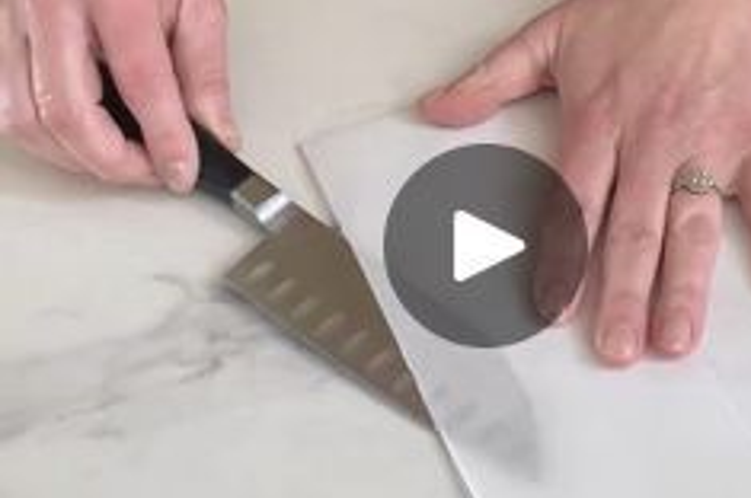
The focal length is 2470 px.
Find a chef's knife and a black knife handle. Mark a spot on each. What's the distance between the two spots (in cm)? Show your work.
Chef's knife: pixel (295, 269), depth ≈ 111.8 cm
Black knife handle: pixel (206, 142), depth ≈ 115.5 cm
Gap across the image ≈ 7.4 cm
Depth gap = 115.5 − 111.8 = 3.7 cm
Total distance = √(gap across the image² + depth gap²) = √(7.4² + 3.7²) = 8.3 cm
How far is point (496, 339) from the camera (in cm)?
109.2
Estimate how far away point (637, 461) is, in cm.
104.6
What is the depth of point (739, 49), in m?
1.176
